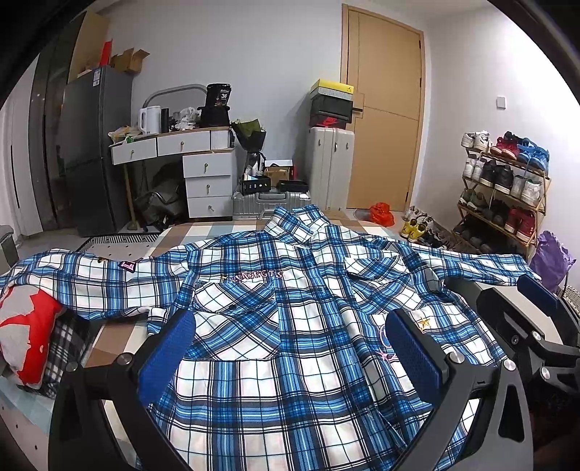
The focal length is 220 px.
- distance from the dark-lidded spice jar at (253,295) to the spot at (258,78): No dark-lidded spice jar in view.
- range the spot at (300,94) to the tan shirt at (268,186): Tan shirt not visible.
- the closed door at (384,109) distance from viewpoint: 1.52 meters.
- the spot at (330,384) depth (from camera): 0.22 meters.
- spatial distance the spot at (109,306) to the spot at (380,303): 0.45 meters.
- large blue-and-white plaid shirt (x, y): (290,326)
